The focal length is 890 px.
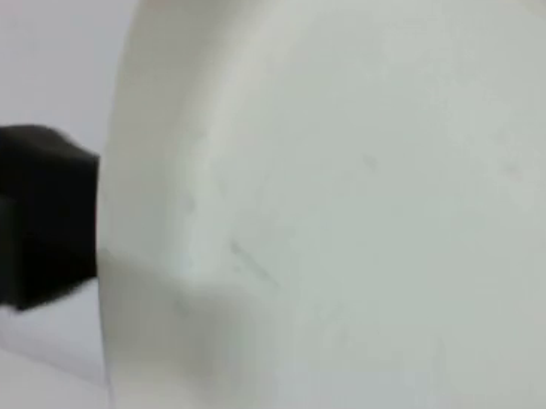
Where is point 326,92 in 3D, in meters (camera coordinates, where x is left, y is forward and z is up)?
(-0.011, 0.179, 0.022)

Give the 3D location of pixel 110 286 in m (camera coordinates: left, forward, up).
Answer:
(0.042, 0.231, -0.021)

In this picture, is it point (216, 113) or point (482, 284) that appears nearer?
point (482, 284)

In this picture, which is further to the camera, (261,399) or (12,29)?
(12,29)

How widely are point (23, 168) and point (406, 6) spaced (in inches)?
4.97

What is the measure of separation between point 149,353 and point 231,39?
3.29 inches

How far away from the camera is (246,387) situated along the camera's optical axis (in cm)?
21.0

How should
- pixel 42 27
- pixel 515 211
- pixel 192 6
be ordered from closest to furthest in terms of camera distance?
pixel 515 211 < pixel 192 6 < pixel 42 27

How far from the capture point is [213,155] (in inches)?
8.49

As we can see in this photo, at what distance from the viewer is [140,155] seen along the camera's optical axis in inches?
8.76

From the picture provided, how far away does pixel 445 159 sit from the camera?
0.15m

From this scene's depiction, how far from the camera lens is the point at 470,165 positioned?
0.474ft

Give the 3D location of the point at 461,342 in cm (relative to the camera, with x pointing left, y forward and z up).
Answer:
(-3.2, 14.8, -2.3)

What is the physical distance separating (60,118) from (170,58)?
645 millimetres

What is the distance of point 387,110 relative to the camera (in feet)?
0.54

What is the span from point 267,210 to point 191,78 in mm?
36

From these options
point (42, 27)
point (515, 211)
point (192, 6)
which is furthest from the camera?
point (42, 27)

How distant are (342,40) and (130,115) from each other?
0.218 ft

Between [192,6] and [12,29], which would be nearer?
[192,6]

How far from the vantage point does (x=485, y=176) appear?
0.14m

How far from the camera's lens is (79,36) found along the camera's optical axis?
76.4 cm

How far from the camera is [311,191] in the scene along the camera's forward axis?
0.610 ft
